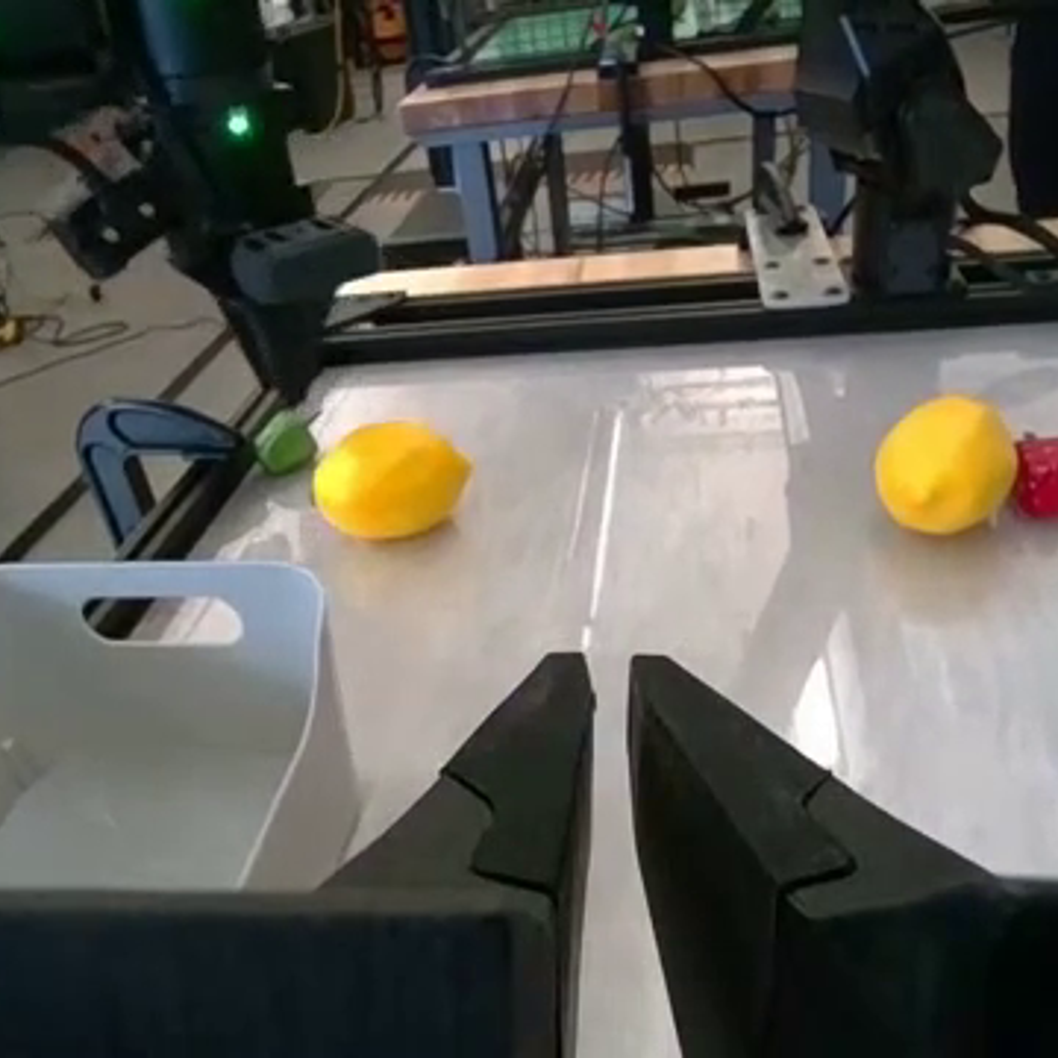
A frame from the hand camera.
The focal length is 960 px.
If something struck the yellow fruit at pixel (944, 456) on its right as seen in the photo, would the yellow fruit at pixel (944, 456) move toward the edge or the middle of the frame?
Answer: The middle
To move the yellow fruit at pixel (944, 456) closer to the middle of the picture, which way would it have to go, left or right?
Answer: Left
